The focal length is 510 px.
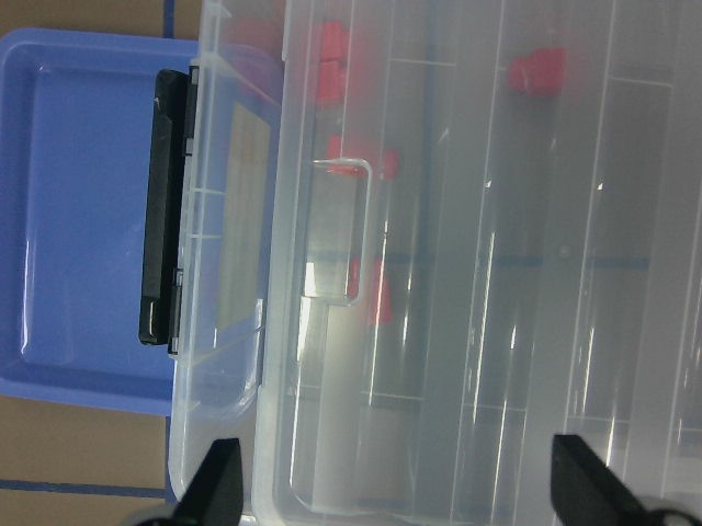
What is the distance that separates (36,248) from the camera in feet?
1.519

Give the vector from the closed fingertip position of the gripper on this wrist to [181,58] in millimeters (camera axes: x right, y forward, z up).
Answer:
(-157, 260, 228)

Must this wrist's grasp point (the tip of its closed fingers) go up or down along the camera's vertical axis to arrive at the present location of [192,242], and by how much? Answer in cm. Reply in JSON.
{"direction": "up", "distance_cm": 6.9}

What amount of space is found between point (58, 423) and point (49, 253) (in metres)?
0.159

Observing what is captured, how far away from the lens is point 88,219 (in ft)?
1.506

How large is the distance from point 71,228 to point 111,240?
3.9 cm

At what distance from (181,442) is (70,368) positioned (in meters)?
0.245

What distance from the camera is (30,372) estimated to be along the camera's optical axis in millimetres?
457

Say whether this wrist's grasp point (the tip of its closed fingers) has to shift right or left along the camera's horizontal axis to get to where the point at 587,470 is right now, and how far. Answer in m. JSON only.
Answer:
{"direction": "right", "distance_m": 0.045}

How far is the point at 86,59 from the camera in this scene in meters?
0.437

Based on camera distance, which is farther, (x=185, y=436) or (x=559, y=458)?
(x=185, y=436)

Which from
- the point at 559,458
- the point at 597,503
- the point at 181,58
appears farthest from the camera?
the point at 181,58

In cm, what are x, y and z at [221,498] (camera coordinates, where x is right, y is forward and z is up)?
(-3.3, 12.5, -5.8)

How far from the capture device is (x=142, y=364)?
46.4 cm

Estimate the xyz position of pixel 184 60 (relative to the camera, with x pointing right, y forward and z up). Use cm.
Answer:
(-14.3, 42.3, 16.8)

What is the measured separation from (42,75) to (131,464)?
1.193ft

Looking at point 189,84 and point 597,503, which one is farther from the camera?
point 189,84

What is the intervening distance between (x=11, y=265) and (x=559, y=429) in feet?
1.516

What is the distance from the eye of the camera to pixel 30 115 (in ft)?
1.480

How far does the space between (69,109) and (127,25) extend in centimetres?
9.0

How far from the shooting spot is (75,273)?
463 mm

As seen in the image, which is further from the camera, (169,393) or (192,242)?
(169,393)

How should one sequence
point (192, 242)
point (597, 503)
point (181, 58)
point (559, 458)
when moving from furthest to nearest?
1. point (181, 58)
2. point (192, 242)
3. point (559, 458)
4. point (597, 503)

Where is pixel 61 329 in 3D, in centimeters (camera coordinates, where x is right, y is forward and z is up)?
(-27.1, 46.7, -6.2)

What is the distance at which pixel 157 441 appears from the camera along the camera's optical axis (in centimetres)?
47.0

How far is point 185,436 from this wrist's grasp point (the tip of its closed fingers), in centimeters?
16.9

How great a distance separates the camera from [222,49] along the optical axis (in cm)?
27.8
